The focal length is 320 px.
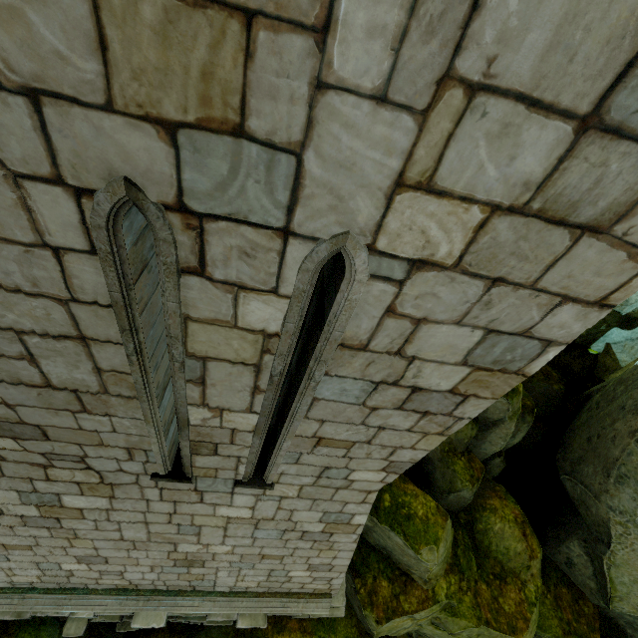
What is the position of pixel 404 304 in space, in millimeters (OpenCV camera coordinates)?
(480, -81, 1797)

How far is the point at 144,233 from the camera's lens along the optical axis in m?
1.76

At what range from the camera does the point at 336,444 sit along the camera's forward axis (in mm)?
3166

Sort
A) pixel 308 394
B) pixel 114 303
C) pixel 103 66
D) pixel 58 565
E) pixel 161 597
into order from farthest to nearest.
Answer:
pixel 161 597 → pixel 58 565 → pixel 308 394 → pixel 114 303 → pixel 103 66

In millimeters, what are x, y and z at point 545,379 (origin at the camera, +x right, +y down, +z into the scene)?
(8587, 2284, 12078)

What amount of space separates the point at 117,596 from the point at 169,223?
8.10 meters

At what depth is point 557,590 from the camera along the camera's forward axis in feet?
29.4

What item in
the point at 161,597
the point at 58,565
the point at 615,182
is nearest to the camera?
the point at 615,182

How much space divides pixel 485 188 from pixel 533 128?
0.24 meters

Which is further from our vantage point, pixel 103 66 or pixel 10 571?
pixel 10 571

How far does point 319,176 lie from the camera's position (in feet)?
4.22

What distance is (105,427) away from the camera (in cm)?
290

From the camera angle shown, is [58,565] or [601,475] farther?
[601,475]

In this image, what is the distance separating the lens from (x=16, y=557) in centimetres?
509

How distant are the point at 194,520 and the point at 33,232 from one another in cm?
458

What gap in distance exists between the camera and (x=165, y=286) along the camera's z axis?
168cm

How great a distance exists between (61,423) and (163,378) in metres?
1.07

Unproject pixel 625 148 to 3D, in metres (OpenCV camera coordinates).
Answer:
(1.16, -0.65, 1.21)

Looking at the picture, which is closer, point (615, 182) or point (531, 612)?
point (615, 182)

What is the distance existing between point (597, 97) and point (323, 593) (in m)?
8.97

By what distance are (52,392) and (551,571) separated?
42.4 ft

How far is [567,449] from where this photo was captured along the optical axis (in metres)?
10.1

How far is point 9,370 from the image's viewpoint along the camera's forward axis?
2.27 metres
